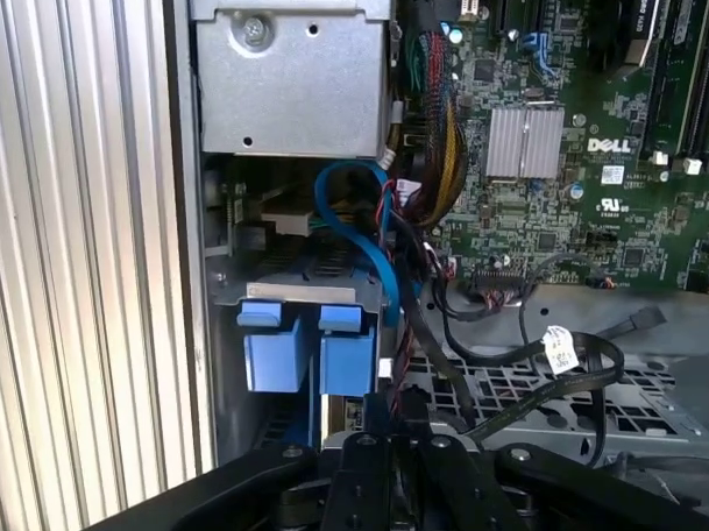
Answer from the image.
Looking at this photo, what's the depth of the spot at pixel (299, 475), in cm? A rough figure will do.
11 cm
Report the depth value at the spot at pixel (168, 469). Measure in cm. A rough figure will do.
40 cm
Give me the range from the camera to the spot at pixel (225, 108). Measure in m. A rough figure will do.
0.16 m
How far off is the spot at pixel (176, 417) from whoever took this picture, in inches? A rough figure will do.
15 in
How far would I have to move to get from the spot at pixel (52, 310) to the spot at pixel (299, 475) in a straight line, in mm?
357 mm
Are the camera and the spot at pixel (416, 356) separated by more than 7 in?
yes
